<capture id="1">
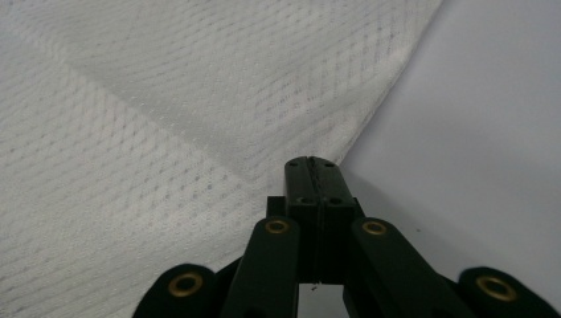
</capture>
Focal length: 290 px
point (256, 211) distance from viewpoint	10.9 cm.
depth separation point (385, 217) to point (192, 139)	2.3 cm.
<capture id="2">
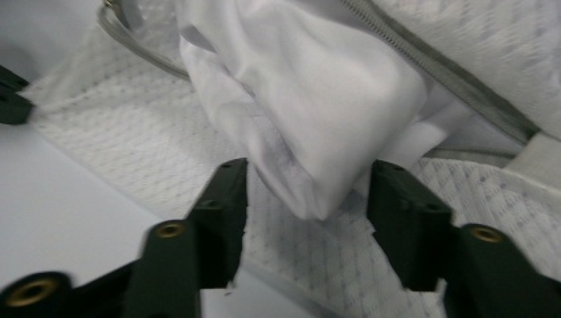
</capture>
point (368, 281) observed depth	11.4 cm.
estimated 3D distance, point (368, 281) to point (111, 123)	15.4 cm.
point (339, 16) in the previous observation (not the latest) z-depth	16.1 cm.
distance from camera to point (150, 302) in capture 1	5.3 cm.
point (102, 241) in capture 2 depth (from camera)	12.7 cm.
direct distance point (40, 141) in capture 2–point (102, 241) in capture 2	7.6 cm.
